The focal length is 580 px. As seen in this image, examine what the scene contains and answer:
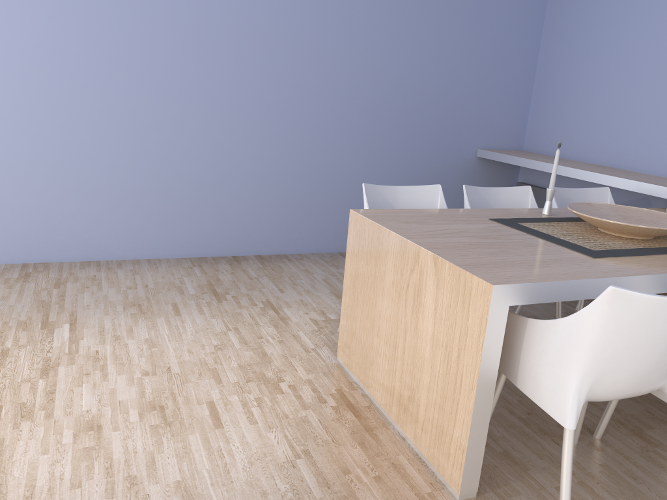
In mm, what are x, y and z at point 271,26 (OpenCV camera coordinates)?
(-412, -1481, 3824)

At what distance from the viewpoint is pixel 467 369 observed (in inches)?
68.7

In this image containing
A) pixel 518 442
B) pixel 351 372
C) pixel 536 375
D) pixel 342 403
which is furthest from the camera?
pixel 351 372

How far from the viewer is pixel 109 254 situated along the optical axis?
12.6ft

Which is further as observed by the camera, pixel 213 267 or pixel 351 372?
pixel 213 267

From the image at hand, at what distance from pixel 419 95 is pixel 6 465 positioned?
357cm

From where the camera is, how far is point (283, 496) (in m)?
1.77

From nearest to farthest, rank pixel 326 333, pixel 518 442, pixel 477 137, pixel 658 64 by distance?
1. pixel 518 442
2. pixel 326 333
3. pixel 658 64
4. pixel 477 137

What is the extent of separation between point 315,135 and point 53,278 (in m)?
1.96

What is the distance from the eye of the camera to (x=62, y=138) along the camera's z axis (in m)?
3.54

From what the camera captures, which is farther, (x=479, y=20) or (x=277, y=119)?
(x=479, y=20)

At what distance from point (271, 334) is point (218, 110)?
170cm

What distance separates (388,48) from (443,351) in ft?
9.58

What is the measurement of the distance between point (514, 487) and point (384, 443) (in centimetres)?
46

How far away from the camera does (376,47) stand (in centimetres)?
414

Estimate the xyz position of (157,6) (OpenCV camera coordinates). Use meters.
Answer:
(-1.08, -1.49, 3.54)

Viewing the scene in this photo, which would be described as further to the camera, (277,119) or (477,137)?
(477,137)

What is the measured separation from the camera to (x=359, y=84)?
4169mm

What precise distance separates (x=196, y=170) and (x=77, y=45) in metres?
1.01

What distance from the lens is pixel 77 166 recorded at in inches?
142

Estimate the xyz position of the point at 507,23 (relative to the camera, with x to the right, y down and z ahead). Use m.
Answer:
(1.35, -1.76, 4.49)

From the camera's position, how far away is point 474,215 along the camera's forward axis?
260 cm

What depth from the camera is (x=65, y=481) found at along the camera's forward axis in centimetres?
176
